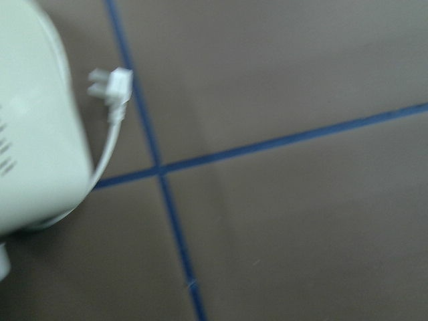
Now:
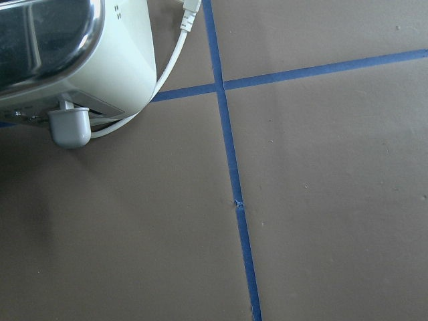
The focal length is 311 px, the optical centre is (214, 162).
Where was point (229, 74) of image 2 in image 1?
[168, 158]
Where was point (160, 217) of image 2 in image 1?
[113, 303]
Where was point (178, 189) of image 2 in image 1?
[128, 275]
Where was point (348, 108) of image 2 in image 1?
[290, 183]
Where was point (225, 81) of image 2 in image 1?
[164, 165]
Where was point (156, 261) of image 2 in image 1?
out of view
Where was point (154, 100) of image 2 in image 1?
[94, 189]
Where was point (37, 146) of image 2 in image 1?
out of view
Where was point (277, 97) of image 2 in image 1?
[218, 177]
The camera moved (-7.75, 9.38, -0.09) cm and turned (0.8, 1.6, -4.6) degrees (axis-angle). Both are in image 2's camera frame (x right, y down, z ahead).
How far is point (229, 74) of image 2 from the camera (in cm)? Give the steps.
Same point in image 1: (168, 158)
Lens distortion: small
Corrected for the turn = (168, 158) rotated by (-0.8, -1.6, 4.6) degrees = (159, 158)
Parallax in y = 158 - 74 = 84 px
Pixels from centre = 158 - 162 = -4 px
Depth = (focal length · move down - pixels from centre · move ahead) / parallax = (311 · 9.38 - (-4) · (-0.09)) / 84 = (2917.18 - 0.36) / 84 = 2916.82 / 84 = 34.7 cm
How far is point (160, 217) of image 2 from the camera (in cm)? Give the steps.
Same point in image 1: (113, 303)
Lens distortion: small
Corrected for the turn = (113, 303) rotated by (-0.8, -1.6, 4.6) degrees = (91, 301)
Parallax in y = 301 - 217 = 84 px
Pixels from centre = 301 - 162 = 139 px
Depth = (focal length · move down - pixels from centre · move ahead) / parallax = (311 · 9.38 - 139 · (-0.09)) / 84 = (2917.18 - (-12.51)) / 84 = 2929.69 / 84 = 34.9 cm
